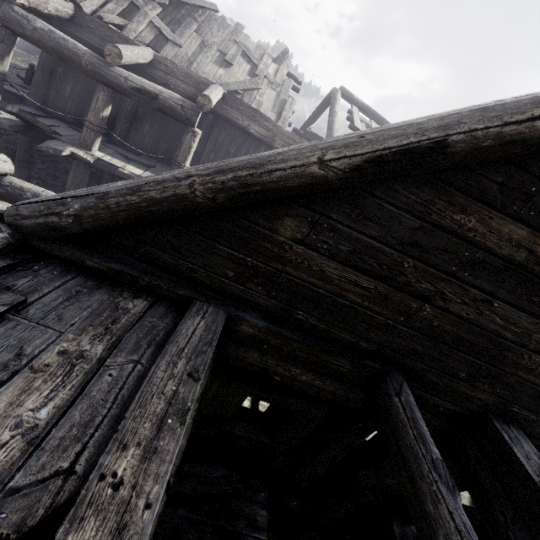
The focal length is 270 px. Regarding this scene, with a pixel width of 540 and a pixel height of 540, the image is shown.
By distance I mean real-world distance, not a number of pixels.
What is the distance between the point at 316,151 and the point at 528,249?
2.26 metres

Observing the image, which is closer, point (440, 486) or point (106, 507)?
point (106, 507)

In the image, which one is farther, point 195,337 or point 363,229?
point 363,229

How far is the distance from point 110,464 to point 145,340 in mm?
1004

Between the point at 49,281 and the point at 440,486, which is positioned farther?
the point at 49,281

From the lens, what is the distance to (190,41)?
9.85 m

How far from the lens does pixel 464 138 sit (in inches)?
79.7

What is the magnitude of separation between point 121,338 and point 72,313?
19.6 inches

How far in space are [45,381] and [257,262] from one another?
1.91 metres

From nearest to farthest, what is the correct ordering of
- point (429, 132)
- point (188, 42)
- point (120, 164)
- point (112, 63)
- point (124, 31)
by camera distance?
point (429, 132) → point (112, 63) → point (120, 164) → point (124, 31) → point (188, 42)

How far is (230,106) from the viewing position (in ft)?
29.9

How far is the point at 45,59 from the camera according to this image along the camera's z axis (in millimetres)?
7992

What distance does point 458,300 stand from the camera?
2.85 meters

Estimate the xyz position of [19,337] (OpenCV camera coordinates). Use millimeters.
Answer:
(-1846, 495, 1992)

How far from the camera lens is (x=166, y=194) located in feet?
7.77

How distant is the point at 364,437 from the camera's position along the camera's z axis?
3.71 meters

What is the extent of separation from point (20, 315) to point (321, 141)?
278 centimetres

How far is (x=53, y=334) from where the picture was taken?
211 cm

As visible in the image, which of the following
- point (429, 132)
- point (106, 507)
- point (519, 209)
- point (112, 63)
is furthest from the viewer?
point (112, 63)

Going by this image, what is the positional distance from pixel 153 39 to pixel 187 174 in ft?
33.8

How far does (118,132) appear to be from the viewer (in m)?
8.94

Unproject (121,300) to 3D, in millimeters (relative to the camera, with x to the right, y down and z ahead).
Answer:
(-1472, 304, 2668)

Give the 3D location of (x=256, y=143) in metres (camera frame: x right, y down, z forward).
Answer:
(-0.50, -4.58, 9.74)
